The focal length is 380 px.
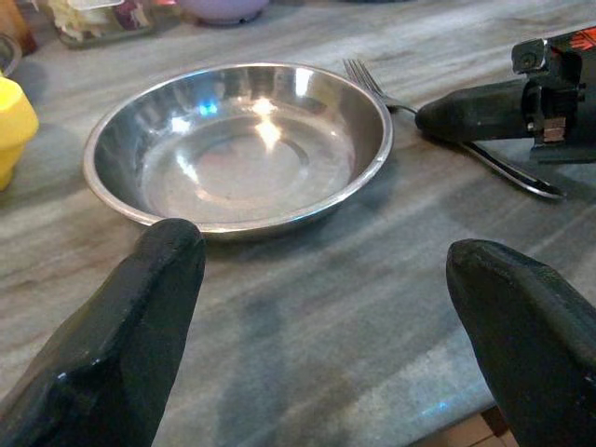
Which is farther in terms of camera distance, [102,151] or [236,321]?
[102,151]

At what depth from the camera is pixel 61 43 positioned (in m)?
0.36

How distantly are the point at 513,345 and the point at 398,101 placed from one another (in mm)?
215

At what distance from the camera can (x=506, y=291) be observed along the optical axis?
77mm

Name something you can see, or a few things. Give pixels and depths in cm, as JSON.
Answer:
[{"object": "plate", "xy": [237, 143], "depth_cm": 22.5}]

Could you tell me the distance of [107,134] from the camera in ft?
0.65

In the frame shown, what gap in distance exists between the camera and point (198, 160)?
21.4 centimetres

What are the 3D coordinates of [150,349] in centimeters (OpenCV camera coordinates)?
(-2.6, 2.2, 6.7)

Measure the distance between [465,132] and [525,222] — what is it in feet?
0.21

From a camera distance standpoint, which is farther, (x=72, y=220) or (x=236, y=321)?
(x=72, y=220)

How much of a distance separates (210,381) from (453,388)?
0.08 meters

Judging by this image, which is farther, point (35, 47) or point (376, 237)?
point (35, 47)

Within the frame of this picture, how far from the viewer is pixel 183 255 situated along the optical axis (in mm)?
83

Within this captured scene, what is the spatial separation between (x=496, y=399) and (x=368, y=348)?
0.209 ft

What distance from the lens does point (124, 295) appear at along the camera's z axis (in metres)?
0.07

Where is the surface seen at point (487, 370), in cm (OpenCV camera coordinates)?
(4.0, 3.2, 8.1)

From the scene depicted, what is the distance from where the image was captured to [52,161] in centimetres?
22.9

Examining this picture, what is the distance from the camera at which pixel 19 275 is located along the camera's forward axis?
170mm
